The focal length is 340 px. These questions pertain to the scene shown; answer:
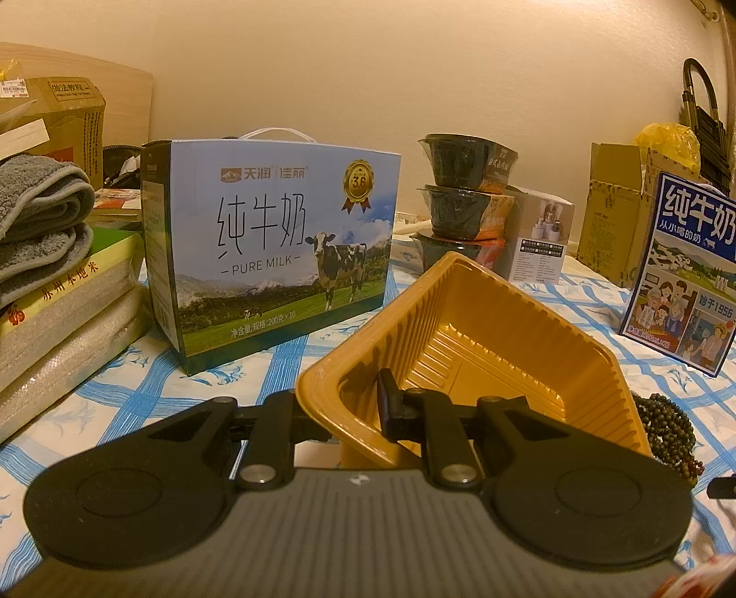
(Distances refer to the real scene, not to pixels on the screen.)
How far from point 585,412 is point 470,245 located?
35.6 cm

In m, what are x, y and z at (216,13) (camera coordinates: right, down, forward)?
(-0.532, -1.045, 0.886)

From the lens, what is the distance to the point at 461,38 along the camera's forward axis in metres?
0.947

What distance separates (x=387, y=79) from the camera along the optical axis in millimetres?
1025

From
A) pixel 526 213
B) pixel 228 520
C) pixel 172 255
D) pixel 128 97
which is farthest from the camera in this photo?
pixel 128 97

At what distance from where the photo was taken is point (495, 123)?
1.074 metres

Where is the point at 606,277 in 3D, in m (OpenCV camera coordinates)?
(0.722, -0.041, 0.808)

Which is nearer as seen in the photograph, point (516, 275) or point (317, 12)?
point (516, 275)

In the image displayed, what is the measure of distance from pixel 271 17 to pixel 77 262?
118.7cm

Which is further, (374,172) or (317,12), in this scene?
(317,12)

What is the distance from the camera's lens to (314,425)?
10.2 cm

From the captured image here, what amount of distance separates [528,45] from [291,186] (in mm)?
1268

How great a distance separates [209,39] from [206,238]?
3.955 ft

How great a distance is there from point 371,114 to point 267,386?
1062mm

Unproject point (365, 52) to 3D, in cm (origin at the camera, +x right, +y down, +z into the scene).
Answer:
(2.7, -83.0, 98.5)

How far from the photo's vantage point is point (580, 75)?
953mm

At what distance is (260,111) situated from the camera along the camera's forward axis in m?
1.064

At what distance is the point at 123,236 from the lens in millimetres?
293

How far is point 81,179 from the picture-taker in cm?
22.7

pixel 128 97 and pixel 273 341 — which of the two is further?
pixel 128 97

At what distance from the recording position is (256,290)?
0.304m

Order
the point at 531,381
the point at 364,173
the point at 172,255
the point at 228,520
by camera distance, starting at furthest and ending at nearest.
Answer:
the point at 364,173 → the point at 531,381 → the point at 172,255 → the point at 228,520

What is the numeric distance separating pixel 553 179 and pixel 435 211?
90.0 cm
